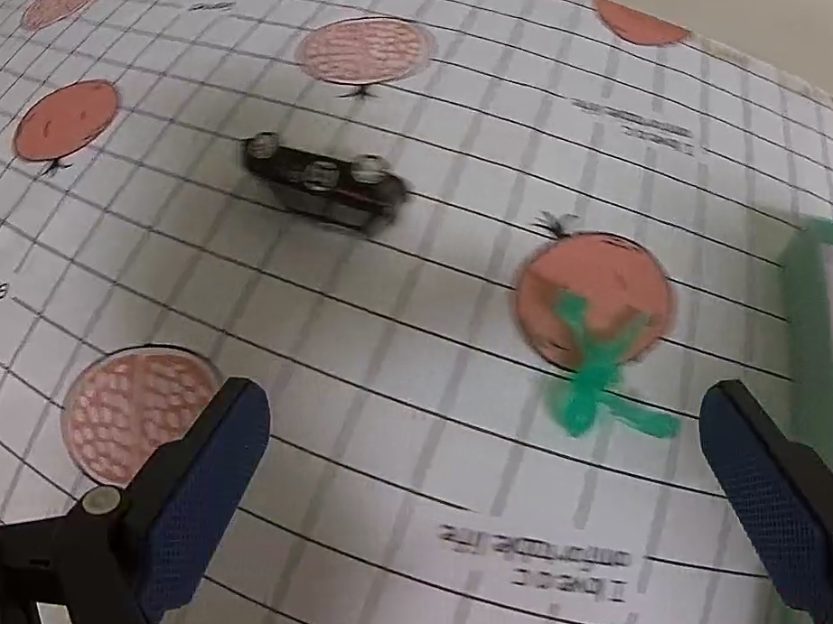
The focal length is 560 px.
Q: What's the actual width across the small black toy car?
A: 24 mm
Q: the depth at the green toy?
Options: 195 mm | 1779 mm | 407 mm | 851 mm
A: 195 mm
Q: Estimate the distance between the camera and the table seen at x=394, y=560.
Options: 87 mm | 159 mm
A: 159 mm
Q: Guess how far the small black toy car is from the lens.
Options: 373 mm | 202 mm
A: 202 mm
